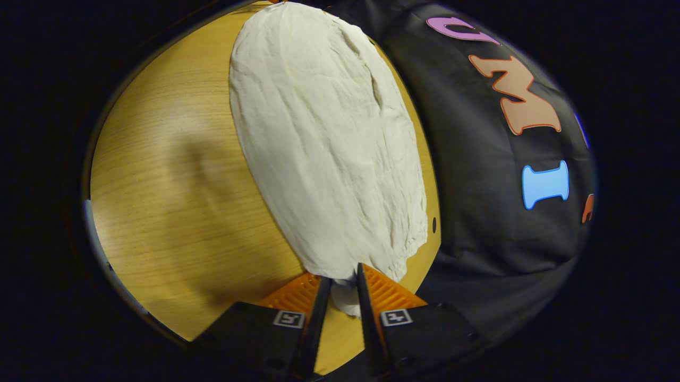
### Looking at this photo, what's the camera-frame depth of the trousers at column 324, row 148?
13.9cm

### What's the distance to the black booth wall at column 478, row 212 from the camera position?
46.8cm

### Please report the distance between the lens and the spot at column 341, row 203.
15.0cm

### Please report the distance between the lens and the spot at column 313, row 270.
12.1cm

